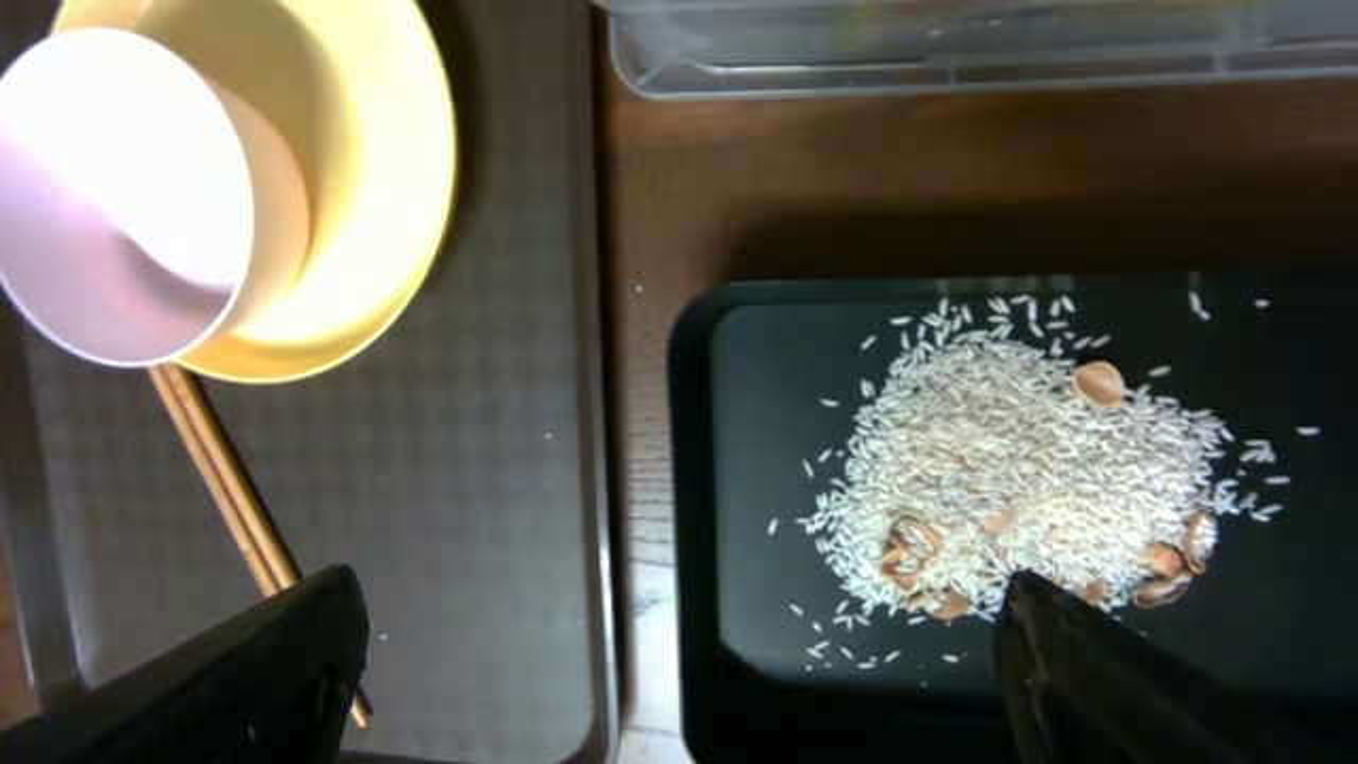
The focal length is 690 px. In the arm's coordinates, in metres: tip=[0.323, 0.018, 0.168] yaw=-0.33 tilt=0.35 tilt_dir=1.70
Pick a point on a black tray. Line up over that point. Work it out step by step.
Black tray: at (767, 357)
Where the gripper would land: (748, 418)
Gap right in the picture ≈ 0.006 m
Gap up in the picture ≈ 0.024 m
Picture right, in the arm's axes = (cos(yaw), sin(yaw)) = (cos(-0.33), sin(-0.33)) = (0.946, -0.324)
Picture up, in the arm's axes = (-sin(yaw), cos(yaw)) = (0.324, 0.946)
Move = gap right · picture right + gap up · picture up = 0.006 · (0.946, -0.324) + 0.024 · (0.324, 0.946) = (0.013, 0.021) m
New position = tip + move = (0.323, 0.018) + (0.013, 0.021) = (0.336, 0.039) m
Distance to move = √(0.013² + 0.021²) = 0.025 m
Lined up to begin with (within 0.02 m)? 0.025 ≥ 0.02, so no
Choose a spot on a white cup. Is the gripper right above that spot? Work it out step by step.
White cup: at (153, 192)
Where the gripper would land: (748, 418)
Gap right in the picture ≈ -0.249 m
Gap up in the picture ≈ 0.091 m
Picture right, in the arm's axes = (cos(yaw), sin(yaw)) = (cos(-0.33), sin(-0.33)) = (0.946, -0.324)
Picture up, in the arm's axes = (-sin(yaw), cos(yaw)) = (0.324, 0.946)
Move = gap right · picture right + gap up · picture up = -0.249 · (0.946, -0.324) + 0.091 · (0.324, 0.946) = (-0.206, 0.167) m
New position = tip + move = (0.323, 0.018) + (-0.206, 0.167) = (0.117, 0.185) m
Distance to move = √((-0.206)² + 0.167²) = 0.265 m
Lined up (within 0.02 m)? 0.265 ≥ 0.02, so no
